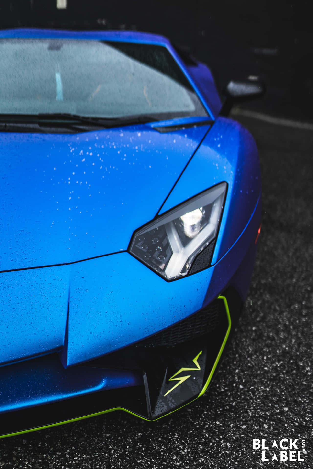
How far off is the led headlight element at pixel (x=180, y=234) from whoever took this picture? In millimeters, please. Approx. 2088 mm
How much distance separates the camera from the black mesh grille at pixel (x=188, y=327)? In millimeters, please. Approx. 1962 mm
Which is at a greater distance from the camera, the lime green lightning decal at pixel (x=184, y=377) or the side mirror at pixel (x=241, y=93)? The side mirror
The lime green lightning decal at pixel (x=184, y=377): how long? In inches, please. Approx. 7 in
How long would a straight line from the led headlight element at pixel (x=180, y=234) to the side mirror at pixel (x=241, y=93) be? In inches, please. Approx. 52 in
